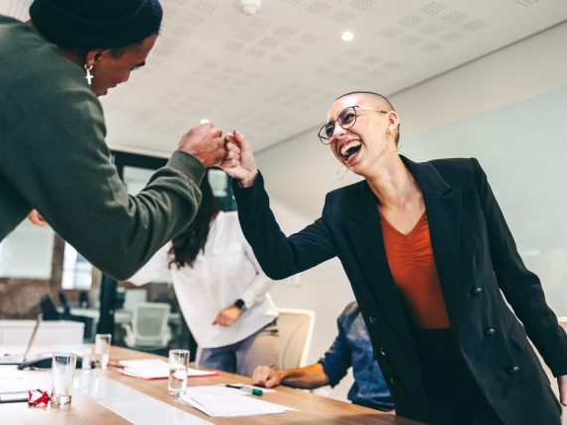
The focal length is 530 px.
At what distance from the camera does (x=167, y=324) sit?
6.44 metres

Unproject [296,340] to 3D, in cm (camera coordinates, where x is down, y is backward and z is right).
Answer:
(66, -273, 7)

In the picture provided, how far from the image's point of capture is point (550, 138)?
342 cm

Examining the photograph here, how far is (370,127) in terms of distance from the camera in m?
1.70

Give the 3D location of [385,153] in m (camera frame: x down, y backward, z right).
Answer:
(-0.18, -1.66, 0.32)

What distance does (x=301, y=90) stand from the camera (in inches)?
178

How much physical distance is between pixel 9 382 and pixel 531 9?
3333 mm

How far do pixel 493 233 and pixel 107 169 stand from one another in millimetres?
1055

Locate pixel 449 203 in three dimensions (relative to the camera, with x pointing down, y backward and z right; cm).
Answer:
(-3, -143, 45)

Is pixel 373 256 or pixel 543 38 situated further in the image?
pixel 543 38

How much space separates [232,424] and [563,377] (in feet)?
2.77

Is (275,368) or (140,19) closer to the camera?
(140,19)

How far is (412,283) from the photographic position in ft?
4.86

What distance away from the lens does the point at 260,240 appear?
1419mm

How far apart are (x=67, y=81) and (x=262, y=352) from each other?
76.1 inches

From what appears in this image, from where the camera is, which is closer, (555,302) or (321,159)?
(555,302)

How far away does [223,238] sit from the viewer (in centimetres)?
284

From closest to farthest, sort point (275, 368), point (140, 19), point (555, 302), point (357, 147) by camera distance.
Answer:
point (140, 19)
point (357, 147)
point (275, 368)
point (555, 302)

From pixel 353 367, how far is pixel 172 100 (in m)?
3.40

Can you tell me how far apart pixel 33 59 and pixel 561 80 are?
3.41m

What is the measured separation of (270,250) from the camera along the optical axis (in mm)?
1437

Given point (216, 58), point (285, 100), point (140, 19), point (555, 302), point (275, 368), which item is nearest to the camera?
point (140, 19)

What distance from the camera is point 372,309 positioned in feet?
4.61
